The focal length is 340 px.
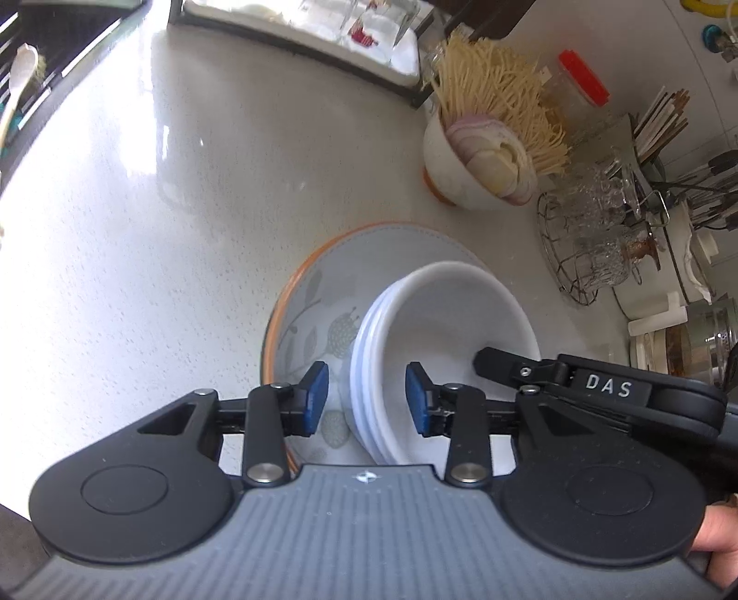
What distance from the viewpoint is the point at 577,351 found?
36.8 cm

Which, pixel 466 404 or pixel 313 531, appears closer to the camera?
pixel 313 531

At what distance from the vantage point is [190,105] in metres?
0.21

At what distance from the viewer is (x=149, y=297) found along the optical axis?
0.556 feet

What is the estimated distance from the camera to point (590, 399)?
116mm

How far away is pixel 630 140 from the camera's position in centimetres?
38.1

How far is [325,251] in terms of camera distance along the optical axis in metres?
0.18

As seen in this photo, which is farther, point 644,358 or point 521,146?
point 644,358

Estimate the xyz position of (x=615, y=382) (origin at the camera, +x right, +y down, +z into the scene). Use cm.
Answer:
(10.3, 3.9, 11.3)

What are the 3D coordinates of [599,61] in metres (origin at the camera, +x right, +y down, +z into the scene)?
(0.341, -0.336, 0.335)

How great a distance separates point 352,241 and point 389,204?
10.4 cm

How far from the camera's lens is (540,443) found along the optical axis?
2.56 inches

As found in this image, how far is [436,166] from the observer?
10.52 inches

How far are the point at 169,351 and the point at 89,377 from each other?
0.05m

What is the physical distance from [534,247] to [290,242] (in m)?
0.29

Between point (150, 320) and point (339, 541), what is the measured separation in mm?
173

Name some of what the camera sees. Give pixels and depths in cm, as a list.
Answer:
- plate [299, 286]: 16.8 cm
